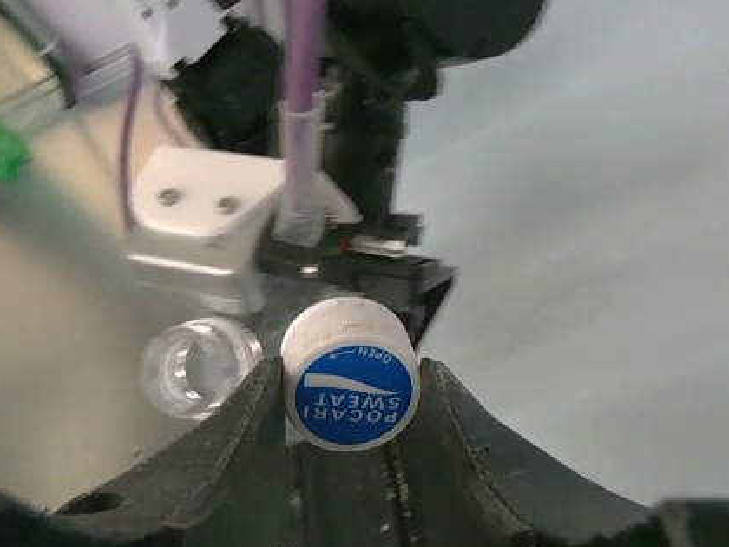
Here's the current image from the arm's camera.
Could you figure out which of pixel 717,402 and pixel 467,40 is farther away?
Pixel 717,402.
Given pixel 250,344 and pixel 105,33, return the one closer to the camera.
Pixel 250,344.
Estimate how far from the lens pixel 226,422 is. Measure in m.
0.102m.
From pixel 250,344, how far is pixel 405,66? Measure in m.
0.106m.
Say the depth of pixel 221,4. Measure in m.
0.262m.
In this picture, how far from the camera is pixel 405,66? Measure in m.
0.230m.
